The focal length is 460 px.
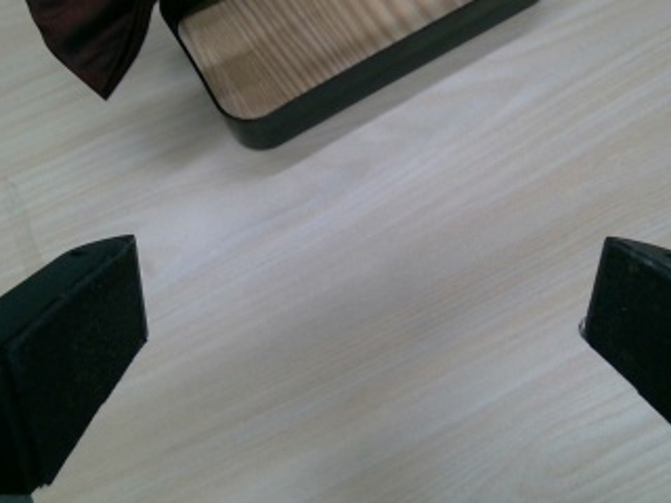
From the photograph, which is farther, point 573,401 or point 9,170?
point 9,170

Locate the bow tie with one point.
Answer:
(87, 40)

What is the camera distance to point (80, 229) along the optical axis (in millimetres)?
233

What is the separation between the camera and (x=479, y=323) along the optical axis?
0.209m

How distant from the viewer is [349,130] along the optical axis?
239 millimetres

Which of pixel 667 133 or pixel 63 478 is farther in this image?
pixel 667 133

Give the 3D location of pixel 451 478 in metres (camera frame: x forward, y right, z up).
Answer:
(0.193, 0.049, -0.097)

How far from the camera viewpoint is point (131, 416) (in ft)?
0.677

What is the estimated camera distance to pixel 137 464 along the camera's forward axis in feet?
0.658

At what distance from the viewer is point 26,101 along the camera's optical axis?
0.841 ft

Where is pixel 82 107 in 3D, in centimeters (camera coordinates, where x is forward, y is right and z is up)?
(25.3, -14.1, 8.0)

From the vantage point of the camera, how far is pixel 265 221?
8.98 inches

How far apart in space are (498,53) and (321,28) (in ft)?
0.317

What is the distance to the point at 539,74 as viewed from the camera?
24.2cm

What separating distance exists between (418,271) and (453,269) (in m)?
0.017

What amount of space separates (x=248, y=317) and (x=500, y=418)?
12.2 centimetres

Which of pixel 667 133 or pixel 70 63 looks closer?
pixel 70 63

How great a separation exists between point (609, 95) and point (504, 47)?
0.060 meters
